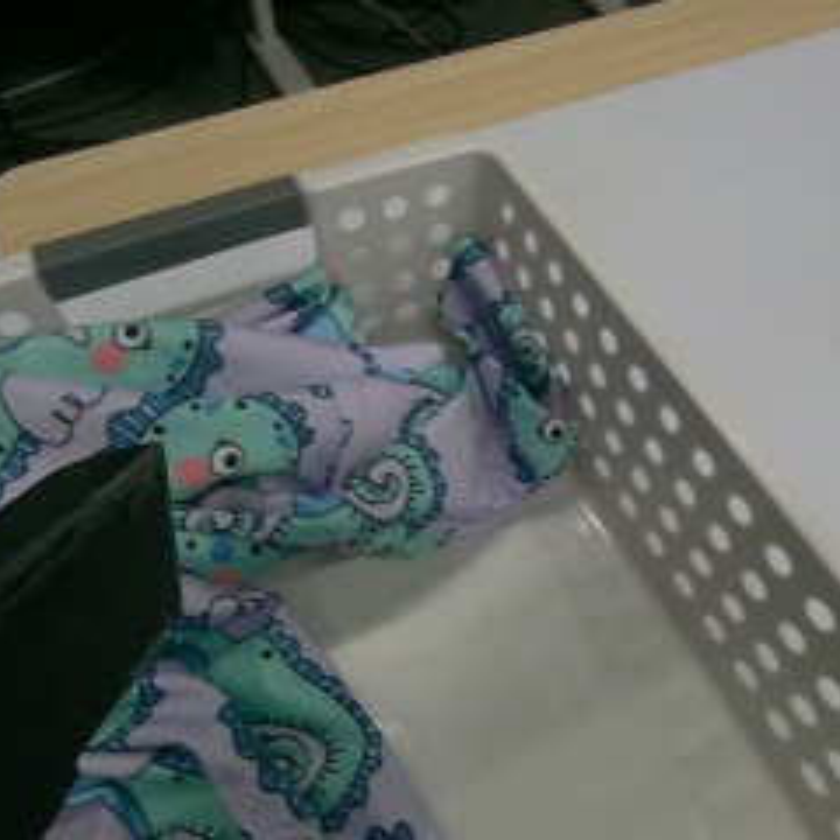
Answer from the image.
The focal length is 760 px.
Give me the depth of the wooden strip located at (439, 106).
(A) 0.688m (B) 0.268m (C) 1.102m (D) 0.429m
(D) 0.429m

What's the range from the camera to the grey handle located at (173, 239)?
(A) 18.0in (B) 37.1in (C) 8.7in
(C) 8.7in

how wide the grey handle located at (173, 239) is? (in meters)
0.016m

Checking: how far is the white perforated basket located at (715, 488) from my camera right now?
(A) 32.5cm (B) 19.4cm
(B) 19.4cm

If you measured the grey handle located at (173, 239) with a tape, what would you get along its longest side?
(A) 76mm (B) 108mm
(A) 76mm

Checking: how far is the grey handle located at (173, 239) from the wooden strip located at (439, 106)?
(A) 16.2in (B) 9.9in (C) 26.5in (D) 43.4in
(B) 9.9in

